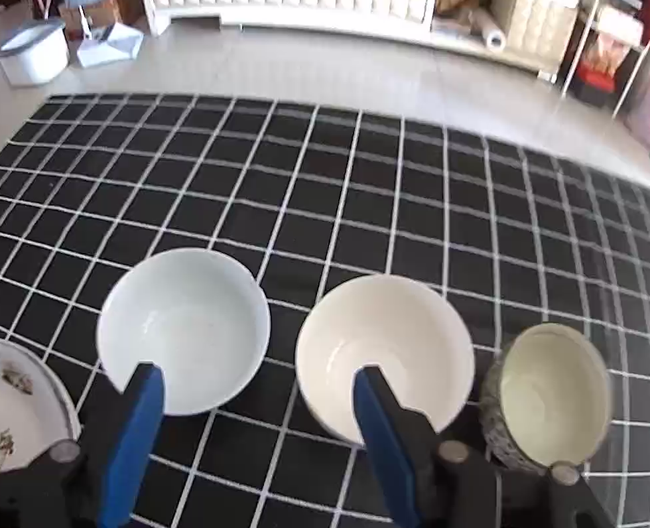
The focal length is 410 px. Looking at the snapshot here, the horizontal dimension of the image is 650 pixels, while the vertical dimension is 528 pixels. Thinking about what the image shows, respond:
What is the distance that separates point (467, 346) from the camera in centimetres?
24.5

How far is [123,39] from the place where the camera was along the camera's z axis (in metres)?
1.335

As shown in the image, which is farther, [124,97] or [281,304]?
[124,97]

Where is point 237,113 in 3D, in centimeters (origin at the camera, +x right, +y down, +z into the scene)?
(-9.9, -17.9, 44.7)

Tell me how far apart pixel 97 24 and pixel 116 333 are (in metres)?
1.737

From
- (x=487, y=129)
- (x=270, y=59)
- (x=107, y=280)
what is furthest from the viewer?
(x=270, y=59)

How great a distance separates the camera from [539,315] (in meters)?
0.326

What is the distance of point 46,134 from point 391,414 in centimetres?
54.4

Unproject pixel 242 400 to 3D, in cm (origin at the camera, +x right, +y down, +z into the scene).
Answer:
(-5.6, 9.7, 27.1)

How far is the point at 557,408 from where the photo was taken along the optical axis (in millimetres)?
258

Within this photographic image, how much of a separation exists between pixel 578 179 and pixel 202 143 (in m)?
0.457

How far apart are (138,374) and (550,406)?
0.291 m

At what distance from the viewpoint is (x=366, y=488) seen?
24.4 centimetres

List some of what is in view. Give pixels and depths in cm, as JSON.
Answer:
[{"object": "small patterned bowl", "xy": [548, 395], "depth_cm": 26.8}, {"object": "white bowl", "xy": [182, 328], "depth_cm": 27.8}, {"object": "cream bowl", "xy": [383, 348], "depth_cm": 27.7}]

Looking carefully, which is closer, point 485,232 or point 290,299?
point 290,299

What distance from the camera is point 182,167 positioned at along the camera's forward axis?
1.287 feet

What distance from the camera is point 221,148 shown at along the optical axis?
1.345 feet

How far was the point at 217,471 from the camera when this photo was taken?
0.791ft
